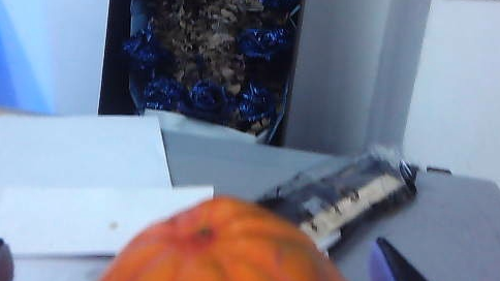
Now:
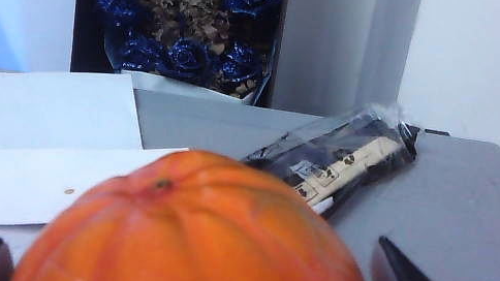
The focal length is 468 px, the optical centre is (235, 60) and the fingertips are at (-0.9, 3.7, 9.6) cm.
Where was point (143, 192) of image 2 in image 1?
[190, 239]
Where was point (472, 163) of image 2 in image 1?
[469, 200]
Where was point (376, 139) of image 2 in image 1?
[379, 178]
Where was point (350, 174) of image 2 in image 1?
[356, 210]
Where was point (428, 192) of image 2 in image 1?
[428, 227]
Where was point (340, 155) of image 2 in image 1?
[346, 193]
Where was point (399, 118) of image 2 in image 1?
[400, 158]
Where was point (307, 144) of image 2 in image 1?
[317, 183]
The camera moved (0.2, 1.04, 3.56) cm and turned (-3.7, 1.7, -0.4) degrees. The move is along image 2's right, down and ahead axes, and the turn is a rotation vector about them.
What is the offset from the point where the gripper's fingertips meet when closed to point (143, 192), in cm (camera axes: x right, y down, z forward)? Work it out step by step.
Match in image 1: (190, 239)
Lens distortion: small
With the camera's turn undone = (190, 239) rotated by (3.7, -1.7, 0.4) degrees = (176, 205)
Parallax in x = 176 - 143 = 33 px
Pixels from centre = 176 - 235 = -59 px
Depth = (focal length × move right - pixels from centre × move ahead) / parallax = (468 × 0.2 - (-59) × 3.56) / 33 = (93.6 - (-210.04)) / 33 = 303.64 / 33 = 9.2 cm
Right of the camera = (x - centre x) × depth / focal length = (143 - 235) × 9.2 / 468 = -1.8 cm
Down from the camera = (y - centre y) × depth / focal length = (192 - 60) × 9.2 / 468 = 2.6 cm
From the fingertips = (right, down, depth) - fingertips = (-1.8, 2.6, 9.2) - (-0.9, 3.7, 9.6) = (-0.9, -1.1, -0.4) cm
Would closing now pinch that exact spot? maybe
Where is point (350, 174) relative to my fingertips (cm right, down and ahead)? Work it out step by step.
Match in image 1: (356, 210)
Lens distortion: small
With the camera's turn undone = (356, 210) rotated by (3.7, -1.7, 0.4) degrees = (338, 177)
Parallax in x = 338 - 350 = -12 px
Pixels from centre = 338 - 235 = 103 px
Depth = (focal length × move right - pixels from centre × move ahead) / parallax = (468 × 0.2 - 103 × 3.56) / (-12) = (93.6 - 366.68) / (-12) = -273.08 / (-12) = 22.8 cm
Right of the camera = (x - centre x) × depth / focal length = (350 - 235) × 22.8 / 468 = 5.6 cm
Down from the camera = (y - centre y) × depth / focal length = (174 - 60) × 22.8 / 468 = 5.6 cm
From the fingertips = (right, down, depth) - fingertips = (5.6, 5.6, 22.8) - (-0.9, 3.7, 9.6) = (6.5, 1.9, 13.2) cm
Would closing now pinch that exact spot? no
